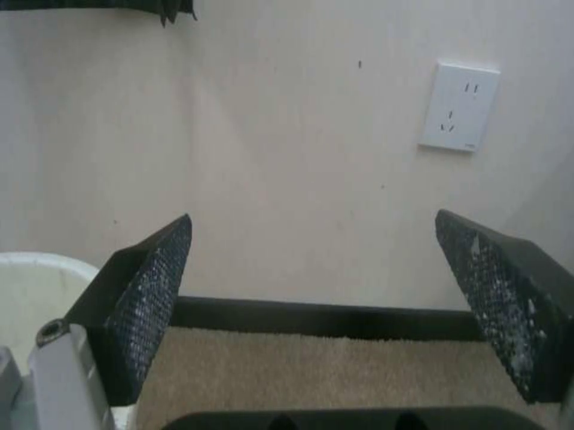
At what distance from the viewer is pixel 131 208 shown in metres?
0.475

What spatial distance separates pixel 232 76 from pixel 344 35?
0.154 meters

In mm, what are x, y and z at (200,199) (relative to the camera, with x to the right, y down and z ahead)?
(-143, -19, 472)

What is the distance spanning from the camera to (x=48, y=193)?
460 mm

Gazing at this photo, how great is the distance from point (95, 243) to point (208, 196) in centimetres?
21.4

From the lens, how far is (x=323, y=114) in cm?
41.3

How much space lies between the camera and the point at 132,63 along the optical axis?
39.3 cm

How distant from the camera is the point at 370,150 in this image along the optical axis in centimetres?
43.5

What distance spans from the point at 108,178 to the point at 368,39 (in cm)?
41.6

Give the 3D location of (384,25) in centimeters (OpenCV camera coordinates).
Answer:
(12.4, -18.2, 37.0)

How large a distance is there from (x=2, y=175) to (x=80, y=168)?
121 mm

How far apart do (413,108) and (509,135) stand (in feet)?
0.517

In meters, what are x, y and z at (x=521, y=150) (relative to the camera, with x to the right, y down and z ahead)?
(0.359, -0.075, 0.441)

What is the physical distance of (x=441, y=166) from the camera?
1.468ft

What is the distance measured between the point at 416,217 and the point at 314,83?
0.795 feet

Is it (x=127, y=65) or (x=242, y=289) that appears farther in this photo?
(x=242, y=289)

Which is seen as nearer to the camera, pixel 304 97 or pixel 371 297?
pixel 304 97

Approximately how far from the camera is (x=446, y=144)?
0.429 meters

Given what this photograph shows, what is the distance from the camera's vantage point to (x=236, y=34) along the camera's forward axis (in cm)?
37.3

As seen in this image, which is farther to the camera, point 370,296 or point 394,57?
point 370,296

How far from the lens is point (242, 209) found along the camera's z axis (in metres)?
0.479
